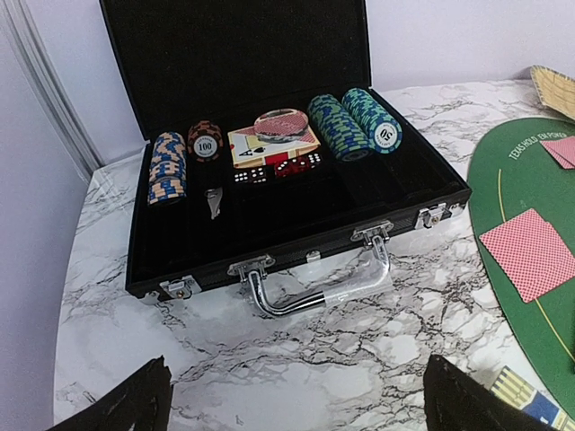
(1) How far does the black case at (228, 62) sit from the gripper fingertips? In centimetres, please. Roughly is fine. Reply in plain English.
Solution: 33cm, roughly.
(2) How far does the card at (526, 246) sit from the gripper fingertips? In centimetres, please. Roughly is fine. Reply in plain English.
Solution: 25cm, roughly.
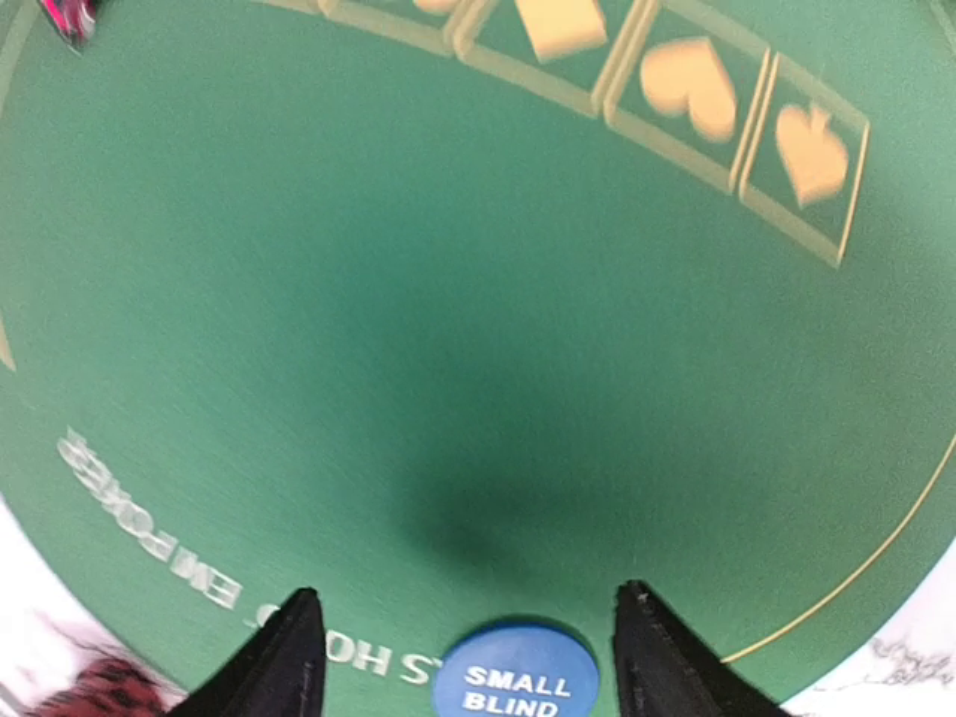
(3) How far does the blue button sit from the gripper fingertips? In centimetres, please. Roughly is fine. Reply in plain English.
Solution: 5cm, roughly.
